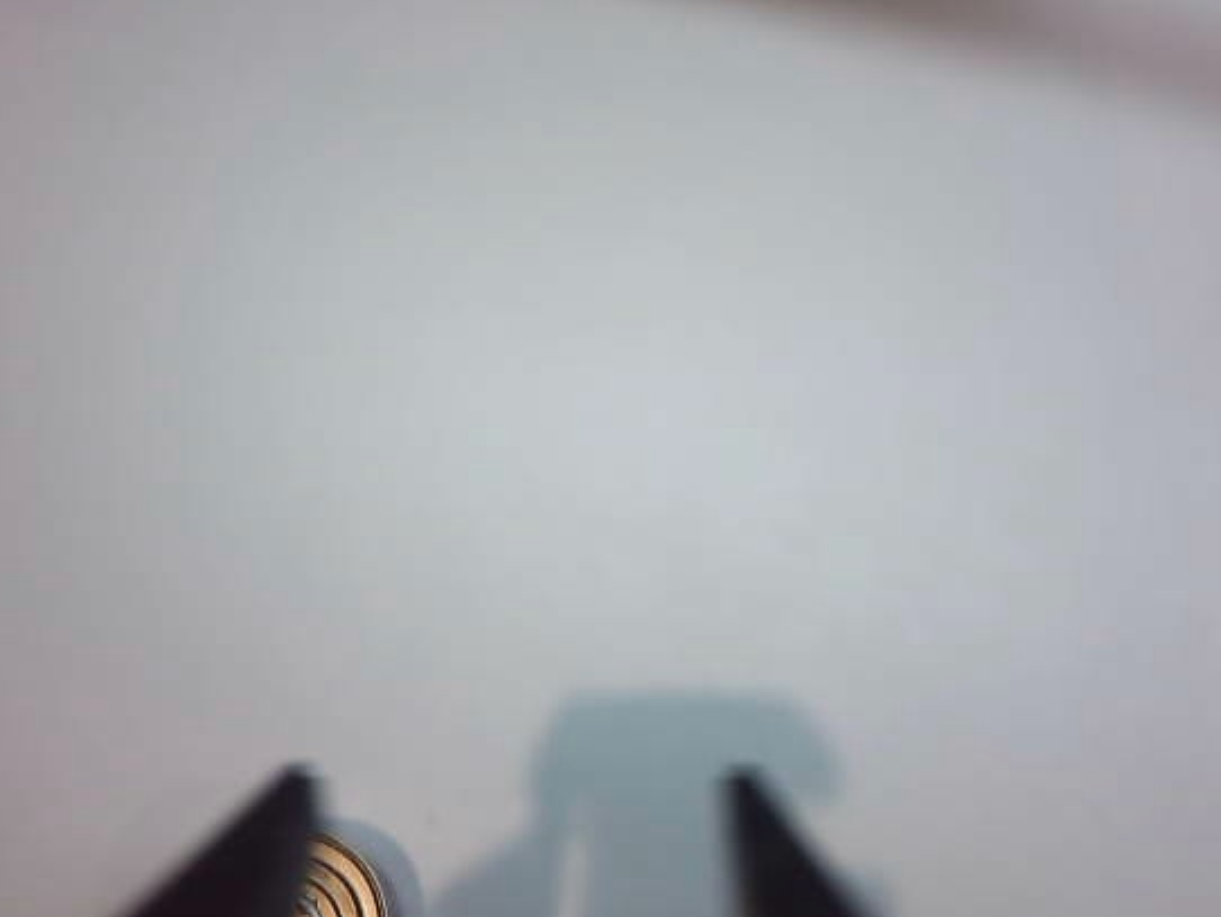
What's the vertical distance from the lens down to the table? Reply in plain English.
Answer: The camera is at 33.6 centimeters.
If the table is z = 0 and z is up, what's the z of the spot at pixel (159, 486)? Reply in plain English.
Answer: It's 0.0 centimeters up.
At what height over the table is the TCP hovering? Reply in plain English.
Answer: The drop is 23.4 centimeters.
